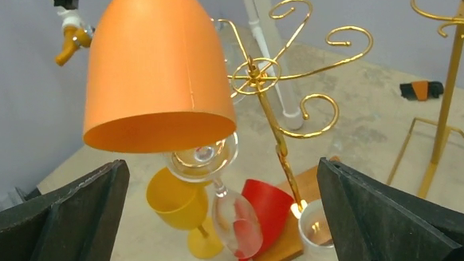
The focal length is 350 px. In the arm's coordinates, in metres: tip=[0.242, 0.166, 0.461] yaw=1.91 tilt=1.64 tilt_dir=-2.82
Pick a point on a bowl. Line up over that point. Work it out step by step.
Bowl: at (155, 70)
Going straight down, the gripper lands: below the image
Offset right in the image ≈ -0.028 m
Offset up in the image ≈ 0.036 m
Image right, in the arm's axes = (cos(yaw), sin(yaw)) = (cos(1.91), sin(1.91)) = (-0.333, 0.943)
Image up, in the arm's axes = (-sin(yaw), cos(yaw)) = (-0.943, -0.333)
Move = offset right · image right + offset up · image up = -0.028 · (-0.333, 0.943) + 0.036 · (-0.943, -0.333) = (-0.025, -0.038) m
Goal = tip + move = (0.242, 0.166) + (-0.025, -0.038) = (0.217, 0.128) m
Length of the move = √((-0.025)² + (-0.038)²) = 0.045 m
Lined up to begin with (within 0.02 m)? 0.045 ≥ 0.02, so no
